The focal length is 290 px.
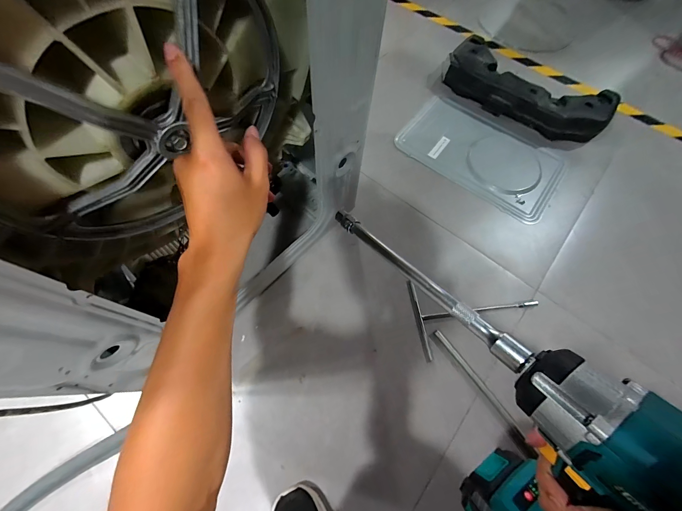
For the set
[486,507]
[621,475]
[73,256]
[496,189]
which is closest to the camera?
[621,475]

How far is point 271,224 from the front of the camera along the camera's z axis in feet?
2.360

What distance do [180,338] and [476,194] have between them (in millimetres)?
807

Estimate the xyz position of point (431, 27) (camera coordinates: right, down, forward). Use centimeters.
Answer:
(35.0, -88.8, 112.7)

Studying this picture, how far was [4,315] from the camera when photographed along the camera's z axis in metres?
0.228

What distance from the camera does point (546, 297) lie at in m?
0.675

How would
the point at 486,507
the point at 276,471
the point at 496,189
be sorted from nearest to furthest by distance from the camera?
the point at 486,507, the point at 276,471, the point at 496,189

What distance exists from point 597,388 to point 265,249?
2.140 feet

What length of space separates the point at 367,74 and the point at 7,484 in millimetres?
932

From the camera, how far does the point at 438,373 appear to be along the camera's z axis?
606 millimetres

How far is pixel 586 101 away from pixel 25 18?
1152 millimetres

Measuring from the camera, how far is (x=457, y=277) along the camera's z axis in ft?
2.319

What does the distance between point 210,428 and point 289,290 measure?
0.449 metres

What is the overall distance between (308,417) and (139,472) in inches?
16.79

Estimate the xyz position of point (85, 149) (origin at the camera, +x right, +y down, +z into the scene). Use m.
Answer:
(-0.202, -0.084, 0.229)

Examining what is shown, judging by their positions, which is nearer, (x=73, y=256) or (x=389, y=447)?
(x=73, y=256)

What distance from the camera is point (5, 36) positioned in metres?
0.162

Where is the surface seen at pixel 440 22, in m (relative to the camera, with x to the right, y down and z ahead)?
(0.386, -0.906, 1.127)

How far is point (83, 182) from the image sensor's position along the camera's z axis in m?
0.256

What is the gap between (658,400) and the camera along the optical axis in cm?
17.0

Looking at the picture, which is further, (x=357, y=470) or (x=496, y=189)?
(x=496, y=189)

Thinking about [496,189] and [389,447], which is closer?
[389,447]

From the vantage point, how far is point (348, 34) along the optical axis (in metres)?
0.294
